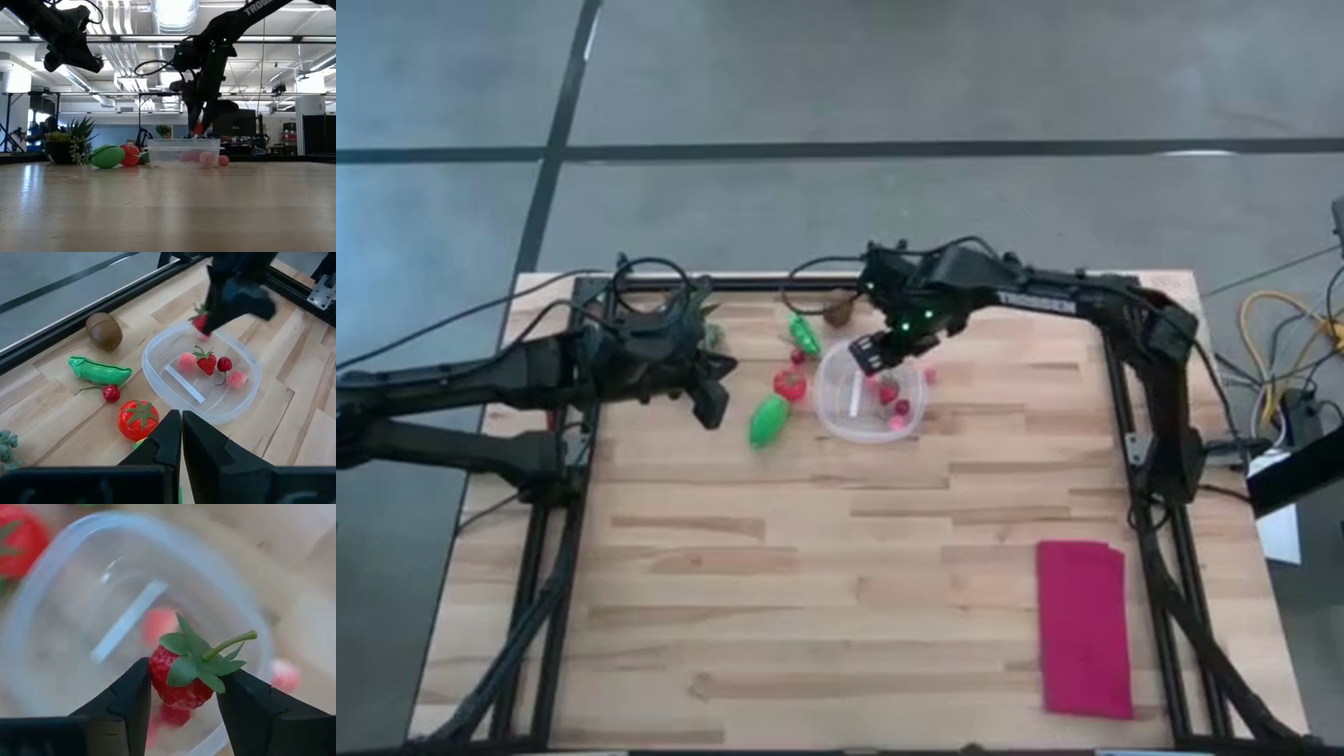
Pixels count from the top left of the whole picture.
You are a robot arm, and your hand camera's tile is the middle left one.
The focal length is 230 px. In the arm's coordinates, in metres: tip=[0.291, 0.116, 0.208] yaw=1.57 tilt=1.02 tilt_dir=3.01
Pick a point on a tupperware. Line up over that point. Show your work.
Tupperware: at (204, 371)
Where the gripper would land: (133, 499)
Offset right in the picture ≈ 0.102 m
Offset up in the picture ≈ 0.191 m
Picture right, in the arm's axes = (cos(yaw), sin(yaw)) = (cos(1.57), sin(1.57)) = (0.001, 1.000)
Picture up, in the arm's axes = (-sin(yaw), cos(yaw)) = (-1.000, 0.001)
Move = offset right × picture right + offset up × picture up = 0.102 × (0.001, 1.000) + 0.191 × (-1.000, 0.001) = (-0.191, 0.102) m
Target = tip + move = (0.291, 0.116) + (-0.191, 0.102) = (0.100, 0.218) m
Distance to move = √((-0.191)² + 0.102²) = 0.217 m
Lined up before moving (within 0.02 m)? 0.217 ≥ 0.02, so no
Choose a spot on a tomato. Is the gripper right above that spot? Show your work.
Tomato: at (138, 420)
Where the gripper would land: (133, 499)
Offset right in the picture ≈ -0.006 m, ignoring height (the point only appears right of the landing spot because of the viewpoint)
Offset up in the picture ≈ 0.078 m
Picture right, in the arm's axes = (cos(yaw), sin(yaw)) = (cos(1.57), sin(1.57)) = (0.001, 1.000)
Picture up, in the arm's axes = (-sin(yaw), cos(yaw)) = (-1.000, 0.001)
Move = offset right × picture right + offset up × picture up = -0.006 × (0.001, 1.000) + 0.078 × (-1.000, 0.001) = (-0.078, -0.006) m
Target = tip + move = (0.291, 0.116) + (-0.078, -0.006) = (0.213, 0.110) m
Distance to move = √((-0.078)² + (-0.006)²) = 0.078 m
Lined up (within 0.02 m)? 0.078 ≥ 0.02, so no
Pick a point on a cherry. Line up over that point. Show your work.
Cherry: at (112, 394)
Where the gripper would land: (133, 499)
Offset right in the picture ≈ -0.042 m
Offset up in the picture ≈ 0.127 m
Picture right, in the arm's axes = (cos(yaw), sin(yaw)) = (cos(1.57), sin(1.57)) = (0.001, 1.000)
Picture up, in the arm's axes = (-sin(yaw), cos(yaw)) = (-1.000, 0.001)
Move = offset right × picture right + offset up × picture up = -0.042 × (0.001, 1.000) + 0.127 × (-1.000, 0.001) = (-0.127, -0.042) m
Target = tip + move = (0.291, 0.116) + (-0.127, -0.042) = (0.164, 0.074) m
Distance to move = √((-0.127)² + (-0.042)²) = 0.134 m
Lined up before moving (within 0.02 m)? 0.134 ≥ 0.02, so no
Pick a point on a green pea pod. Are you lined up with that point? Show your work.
Green pea pod: at (100, 370)
Where the gripper would land: (133, 499)
Offset right in the picture ≈ -0.062 m
Offset up in the picture ≈ 0.158 m
Picture right, in the arm's axes = (cos(yaw), sin(yaw)) = (cos(1.57), sin(1.57)) = (0.001, 1.000)
Picture up, in the arm's axes = (-sin(yaw), cos(yaw)) = (-1.000, 0.001)
Move = offset right × picture right + offset up × picture up = -0.062 × (0.001, 1.000) + 0.158 × (-1.000, 0.001) = (-0.158, -0.062) m
Target = tip + move = (0.291, 0.116) + (-0.158, -0.062) = (0.133, 0.054) m
Distance to move = √((-0.158)² + (-0.062)²) = 0.170 m
Lined up (within 0.02 m)? 0.170 ≥ 0.02, so no
